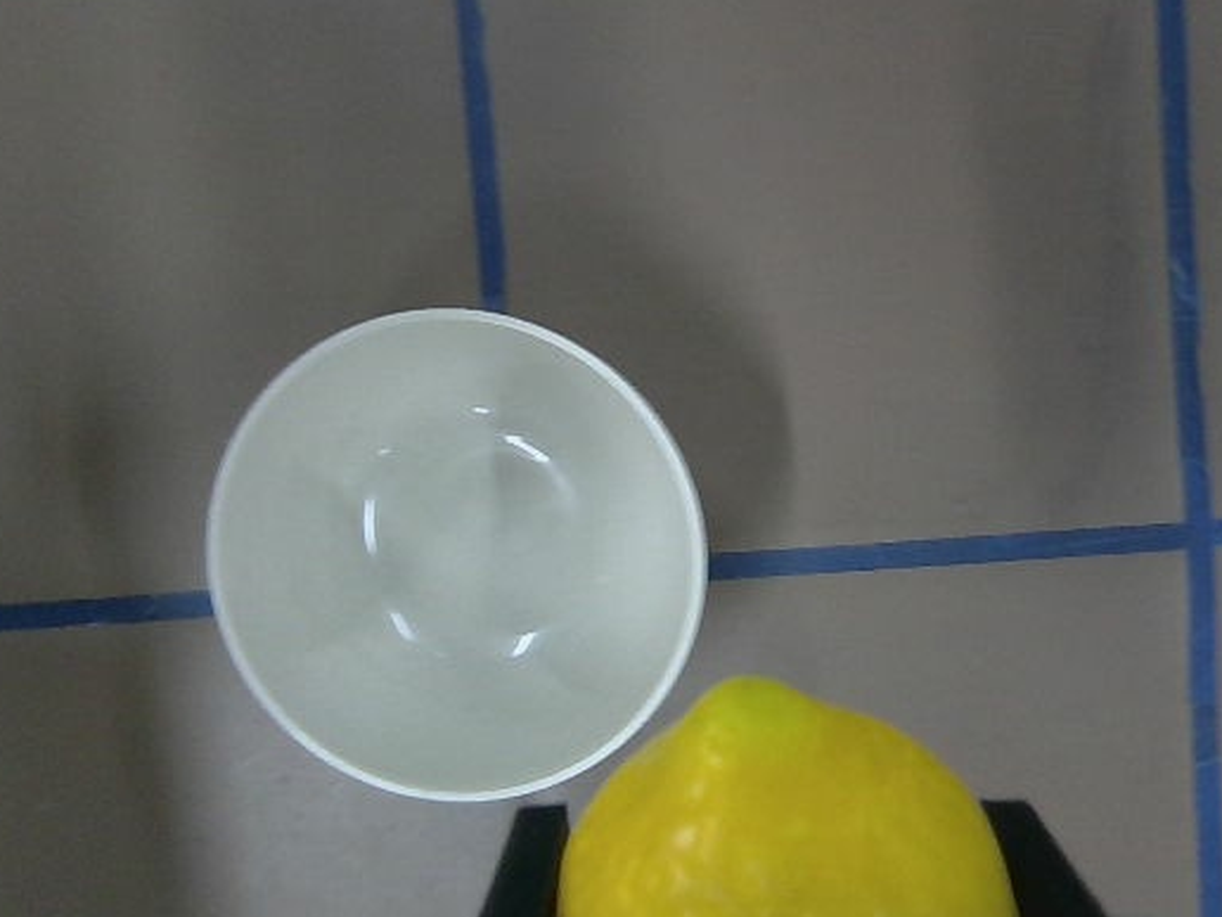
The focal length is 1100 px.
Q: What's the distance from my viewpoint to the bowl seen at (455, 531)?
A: 40.2 centimeters
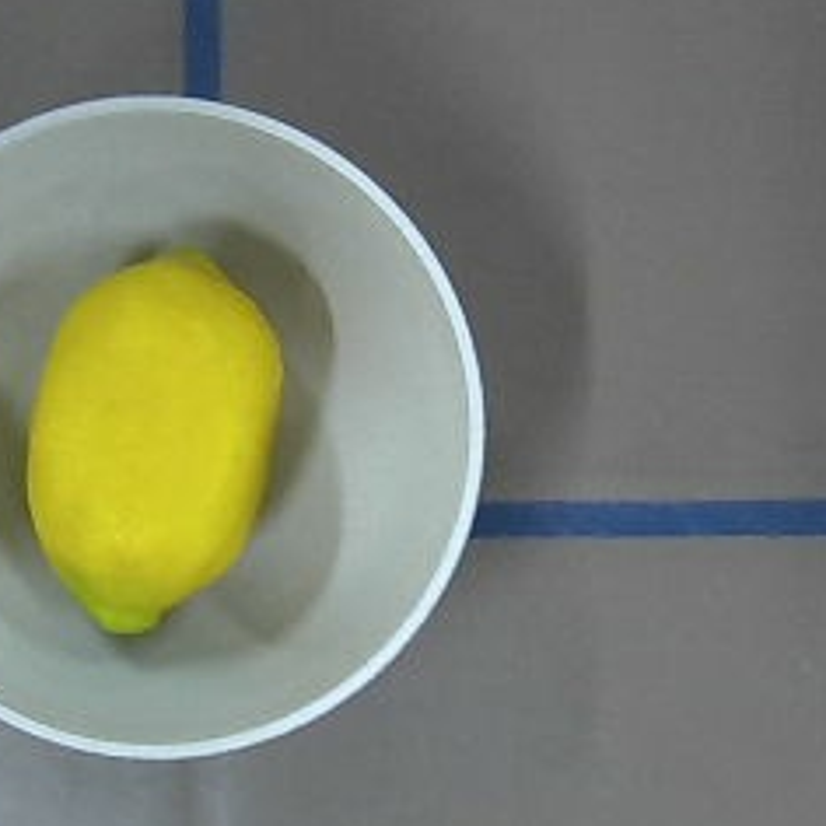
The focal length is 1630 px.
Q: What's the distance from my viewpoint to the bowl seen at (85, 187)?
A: 39.2 centimeters
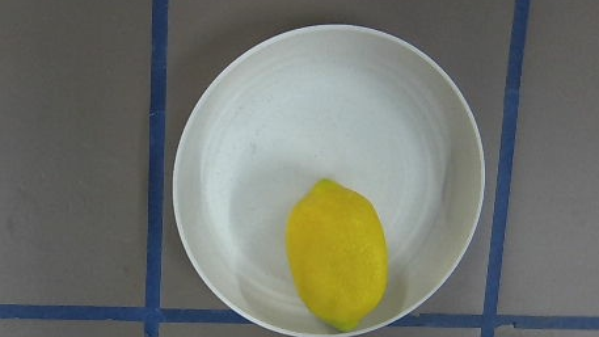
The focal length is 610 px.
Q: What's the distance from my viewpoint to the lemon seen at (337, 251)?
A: 35.5 centimeters
